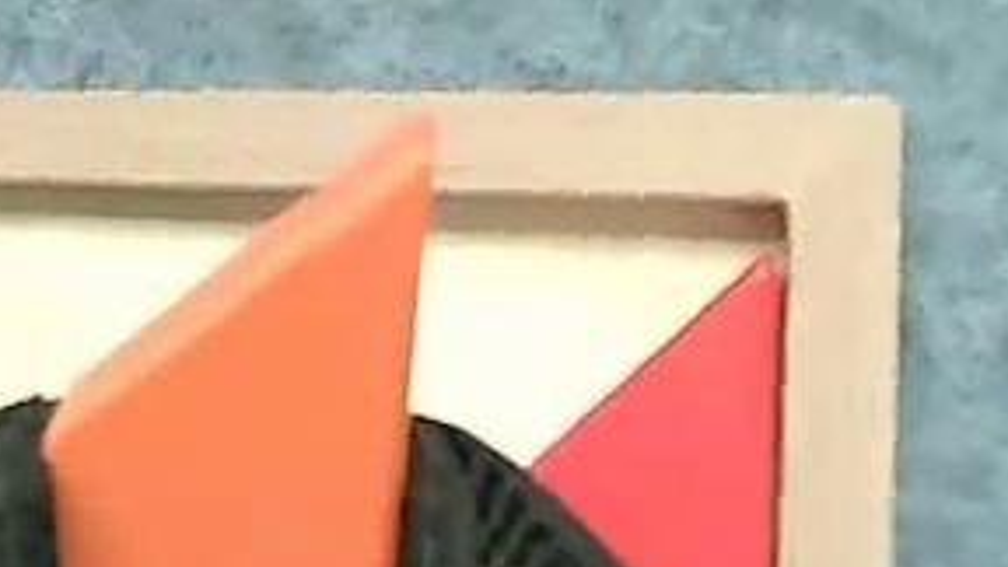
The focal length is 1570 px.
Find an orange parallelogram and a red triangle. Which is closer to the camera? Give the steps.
Orange parallelogram: pixel (236, 547), depth ≈ 11.6 cm
Red triangle: pixel (680, 456), depth ≈ 14.4 cm
Comparison: 11.6 < 14.4
Closer to the camera: orange parallelogram
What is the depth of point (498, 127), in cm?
15.4
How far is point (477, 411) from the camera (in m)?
0.158
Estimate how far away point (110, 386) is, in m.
0.112
